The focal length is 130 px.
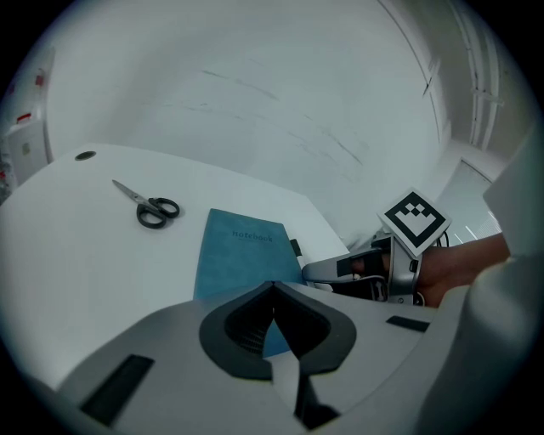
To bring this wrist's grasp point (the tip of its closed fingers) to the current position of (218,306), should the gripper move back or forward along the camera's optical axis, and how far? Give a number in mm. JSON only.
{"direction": "back", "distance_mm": 47}

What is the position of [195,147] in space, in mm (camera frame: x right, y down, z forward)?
(-330, -311, 471)

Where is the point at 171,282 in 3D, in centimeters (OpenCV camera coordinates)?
(-10.8, 6.9, 10.9)

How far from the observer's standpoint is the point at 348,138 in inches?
23.71

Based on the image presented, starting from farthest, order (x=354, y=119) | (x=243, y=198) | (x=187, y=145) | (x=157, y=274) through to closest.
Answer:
(x=354, y=119), (x=187, y=145), (x=243, y=198), (x=157, y=274)

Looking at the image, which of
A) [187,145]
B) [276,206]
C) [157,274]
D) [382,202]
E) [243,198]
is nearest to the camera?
[157,274]

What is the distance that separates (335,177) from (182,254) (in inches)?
34.41

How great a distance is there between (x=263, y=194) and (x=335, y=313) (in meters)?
0.347

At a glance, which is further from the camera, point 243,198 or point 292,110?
point 292,110

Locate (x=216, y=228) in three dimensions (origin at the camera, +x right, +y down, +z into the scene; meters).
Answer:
(-0.084, 0.015, 0.187)

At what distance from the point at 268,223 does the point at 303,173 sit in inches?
21.44

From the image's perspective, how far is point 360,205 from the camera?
101.6 centimetres

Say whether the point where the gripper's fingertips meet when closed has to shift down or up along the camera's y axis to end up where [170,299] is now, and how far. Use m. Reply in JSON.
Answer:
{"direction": "down", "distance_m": 0.028}

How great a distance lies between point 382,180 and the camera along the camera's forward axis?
88.3 cm

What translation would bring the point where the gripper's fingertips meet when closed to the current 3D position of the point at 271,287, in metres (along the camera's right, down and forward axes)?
(-0.008, 0.004, -0.012)

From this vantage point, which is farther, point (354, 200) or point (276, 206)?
point (354, 200)

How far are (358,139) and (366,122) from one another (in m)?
0.119

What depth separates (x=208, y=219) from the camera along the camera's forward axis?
0.194 m

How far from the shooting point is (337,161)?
2.252 ft

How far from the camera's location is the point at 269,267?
0.174 metres

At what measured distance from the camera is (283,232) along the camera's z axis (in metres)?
0.254

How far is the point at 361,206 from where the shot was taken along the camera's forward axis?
102.5cm

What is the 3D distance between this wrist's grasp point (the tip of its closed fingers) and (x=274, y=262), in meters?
0.075

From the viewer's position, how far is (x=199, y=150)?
0.484m

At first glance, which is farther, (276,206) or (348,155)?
(348,155)

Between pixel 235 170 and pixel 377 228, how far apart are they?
1882mm

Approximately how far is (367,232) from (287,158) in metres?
1.473
